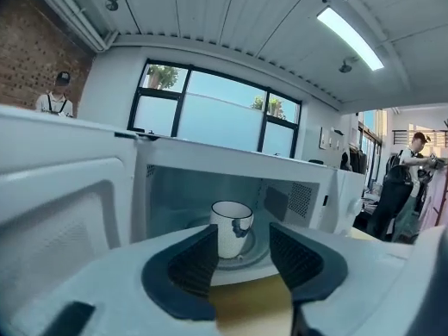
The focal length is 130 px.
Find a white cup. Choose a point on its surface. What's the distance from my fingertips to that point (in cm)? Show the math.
Where the fingertips would meet: pixel (248, 223), depth: about 11.0 cm
White cup: pixel (230, 228), depth: about 19.6 cm
Forward = object depth - fingertip depth = 19.6 - 11.0 = 8.6 cm
Right of the fingertips: about -2.2 cm
Down from the fingertips: about 5.0 cm
Total distance = sqrt(forward^2 + right^2 + down^2) = sqrt(8.6^2 + (-2.2)^2 + 5.0^2) = 10.2 cm
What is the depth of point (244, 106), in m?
2.525
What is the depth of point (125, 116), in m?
1.807
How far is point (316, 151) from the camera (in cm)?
230.0
